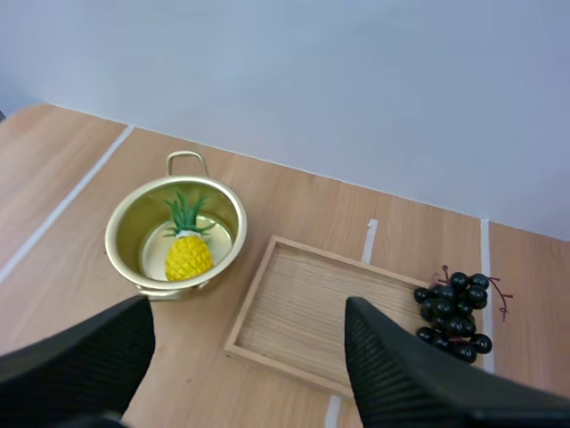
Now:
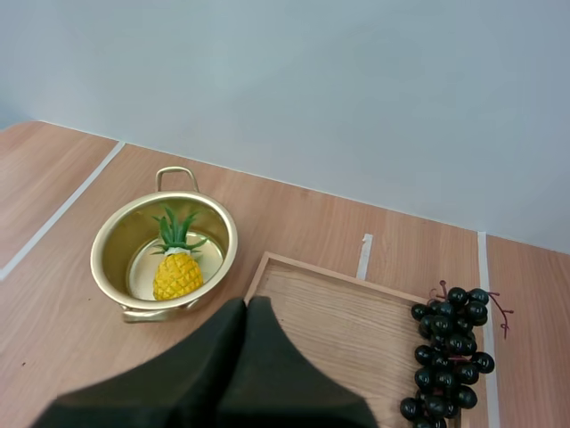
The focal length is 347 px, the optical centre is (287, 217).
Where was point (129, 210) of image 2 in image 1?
[142, 194]
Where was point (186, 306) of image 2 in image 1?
[198, 286]
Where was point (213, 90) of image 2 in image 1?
[223, 75]
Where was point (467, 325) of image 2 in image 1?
[467, 309]
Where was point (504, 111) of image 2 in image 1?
[512, 99]
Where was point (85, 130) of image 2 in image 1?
[94, 113]
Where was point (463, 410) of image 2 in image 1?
hidden
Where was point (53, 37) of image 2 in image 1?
[64, 19]
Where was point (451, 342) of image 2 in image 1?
[452, 324]
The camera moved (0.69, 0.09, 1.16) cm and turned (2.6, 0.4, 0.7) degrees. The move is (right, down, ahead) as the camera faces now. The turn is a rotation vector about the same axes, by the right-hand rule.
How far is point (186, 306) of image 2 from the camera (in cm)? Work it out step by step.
In image 1: (198, 286)
Lens distortion: small
With the camera's turn undone = (198, 286) rotated by (-2.6, -0.4, -0.7) degrees = (195, 304)
Disparity in x = 195 - 186 = 9 px, too small to triangulate
Depth ≈ 36.1 cm
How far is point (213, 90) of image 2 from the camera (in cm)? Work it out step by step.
In image 1: (223, 75)
Lens distortion: small
With the camera's turn undone = (223, 75) rotated by (-2.6, -0.4, -0.7) degrees = (220, 94)
Disparity in x = 220 - 213 = 7 px, too small to triangulate
Depth ≈ 46.3 cm
